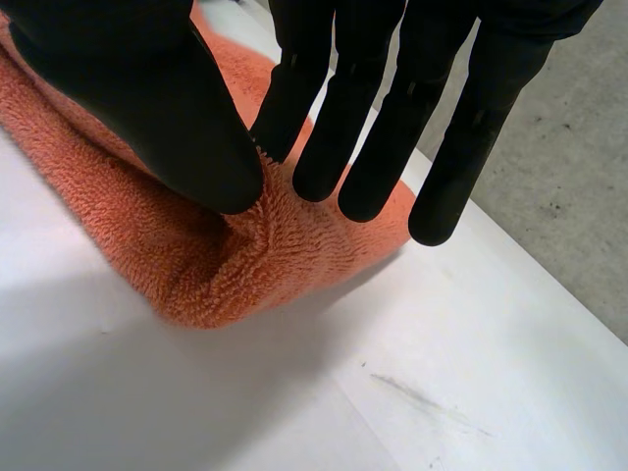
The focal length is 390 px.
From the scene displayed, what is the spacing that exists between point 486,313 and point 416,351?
0.353 feet

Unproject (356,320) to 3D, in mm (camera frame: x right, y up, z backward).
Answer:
(26, -50, -218)

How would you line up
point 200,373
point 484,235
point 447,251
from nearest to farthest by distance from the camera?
point 200,373
point 447,251
point 484,235

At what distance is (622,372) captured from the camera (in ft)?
1.351

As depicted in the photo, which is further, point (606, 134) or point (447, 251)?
point (606, 134)

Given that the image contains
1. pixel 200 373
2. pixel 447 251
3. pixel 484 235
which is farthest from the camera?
pixel 484 235

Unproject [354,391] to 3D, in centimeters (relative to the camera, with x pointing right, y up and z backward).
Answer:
(2.1, -7.6, -18.4)

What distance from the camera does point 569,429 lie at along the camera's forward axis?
0.253 metres

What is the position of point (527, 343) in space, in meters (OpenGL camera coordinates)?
(0.174, -0.090, -0.308)

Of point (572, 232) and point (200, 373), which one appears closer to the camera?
point (200, 373)

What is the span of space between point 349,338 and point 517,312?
216 millimetres

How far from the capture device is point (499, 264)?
0.426 meters

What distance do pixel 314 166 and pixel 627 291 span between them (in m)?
0.593

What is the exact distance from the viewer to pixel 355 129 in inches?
5.60

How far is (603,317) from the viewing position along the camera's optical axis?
54.7 cm

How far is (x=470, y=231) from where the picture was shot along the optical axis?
46.3 cm

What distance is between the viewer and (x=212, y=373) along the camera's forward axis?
156 millimetres

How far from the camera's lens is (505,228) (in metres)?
0.611

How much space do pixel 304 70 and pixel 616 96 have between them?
1.878 ft

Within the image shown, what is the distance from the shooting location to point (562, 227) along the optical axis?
1.857 ft

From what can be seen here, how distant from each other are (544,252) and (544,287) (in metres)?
0.129

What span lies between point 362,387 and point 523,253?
0.472 metres
